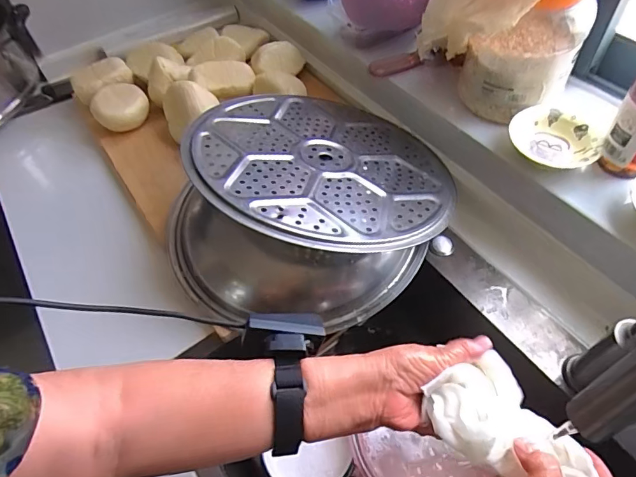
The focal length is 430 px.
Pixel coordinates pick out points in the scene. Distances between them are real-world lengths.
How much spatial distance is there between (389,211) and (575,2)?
311 millimetres

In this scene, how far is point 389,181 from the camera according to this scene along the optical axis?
568 millimetres

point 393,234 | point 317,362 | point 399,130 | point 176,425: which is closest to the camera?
point 176,425

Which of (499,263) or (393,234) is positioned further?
(499,263)

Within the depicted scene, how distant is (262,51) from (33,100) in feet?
1.471

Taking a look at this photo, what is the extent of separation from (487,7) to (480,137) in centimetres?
16.6

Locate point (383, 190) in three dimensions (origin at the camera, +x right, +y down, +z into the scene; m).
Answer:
(0.085, -0.063, 0.552)

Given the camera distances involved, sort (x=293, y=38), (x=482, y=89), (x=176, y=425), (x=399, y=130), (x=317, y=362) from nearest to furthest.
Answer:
(x=176, y=425) < (x=317, y=362) < (x=482, y=89) < (x=399, y=130) < (x=293, y=38)

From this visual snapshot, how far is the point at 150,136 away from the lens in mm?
756

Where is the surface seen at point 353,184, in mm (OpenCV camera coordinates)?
(46, -69, 548)

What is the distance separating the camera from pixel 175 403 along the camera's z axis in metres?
0.325

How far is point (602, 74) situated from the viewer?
0.608m

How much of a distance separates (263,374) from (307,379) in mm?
36

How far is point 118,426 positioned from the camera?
311 mm

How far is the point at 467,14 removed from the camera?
20.14 inches

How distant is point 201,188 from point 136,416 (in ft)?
0.806

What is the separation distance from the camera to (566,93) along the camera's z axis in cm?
59.3

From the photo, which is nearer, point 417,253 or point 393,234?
point 393,234

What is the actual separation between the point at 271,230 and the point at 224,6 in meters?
0.721

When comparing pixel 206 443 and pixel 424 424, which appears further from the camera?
pixel 424 424

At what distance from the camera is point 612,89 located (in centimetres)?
61.6

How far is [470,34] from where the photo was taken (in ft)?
1.748

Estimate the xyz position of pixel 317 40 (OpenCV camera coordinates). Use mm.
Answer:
(0, -370, 791)
